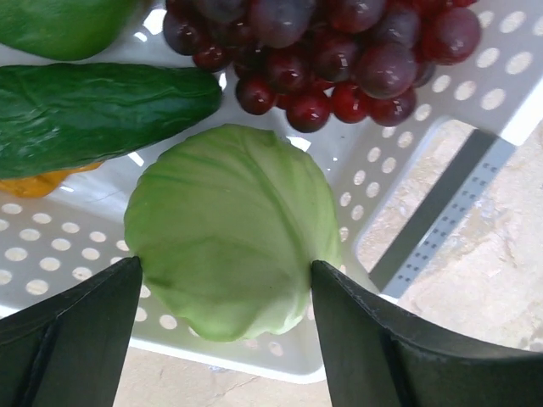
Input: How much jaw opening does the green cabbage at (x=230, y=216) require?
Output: About 3.2 inches
